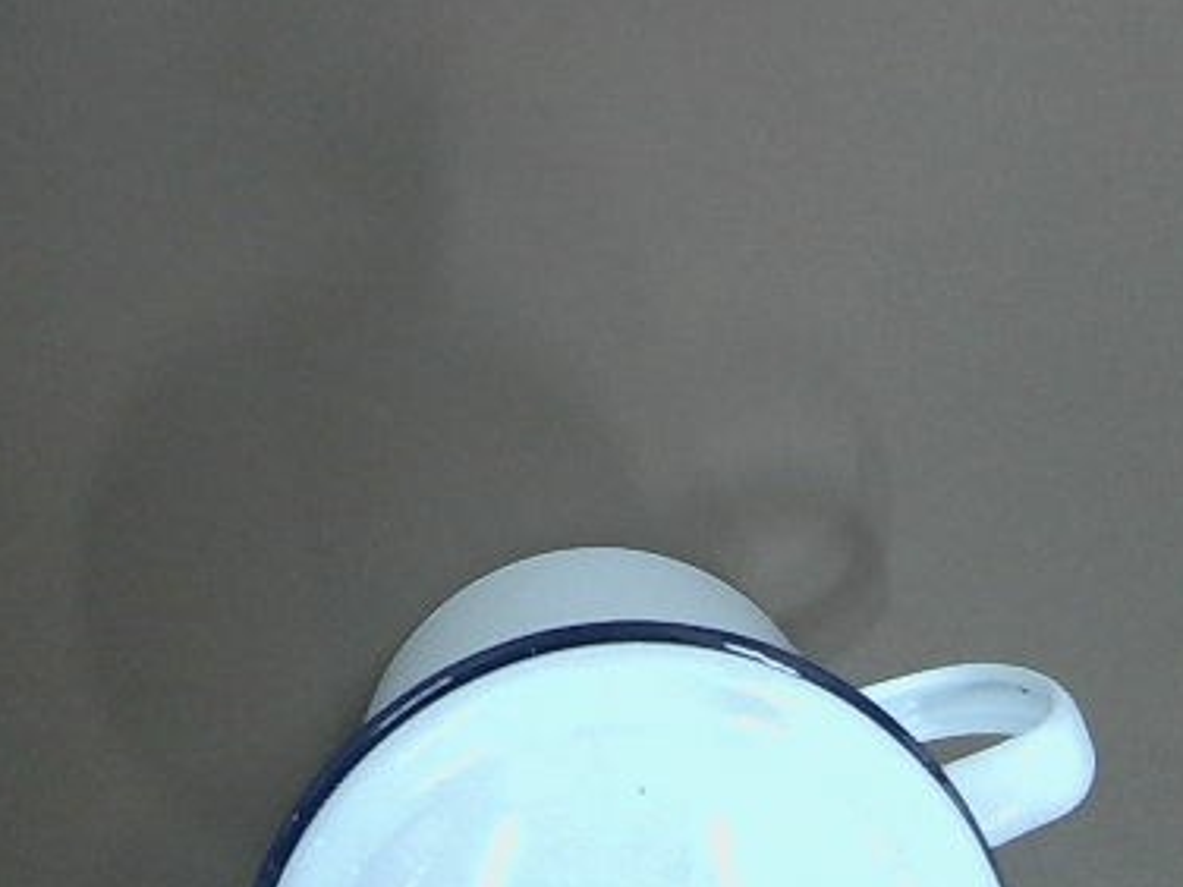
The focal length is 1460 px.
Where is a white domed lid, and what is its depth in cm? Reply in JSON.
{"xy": [671, 813], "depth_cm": 19.4}
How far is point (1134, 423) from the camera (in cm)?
30.7
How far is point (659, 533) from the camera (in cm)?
30.4
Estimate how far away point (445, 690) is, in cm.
20.1
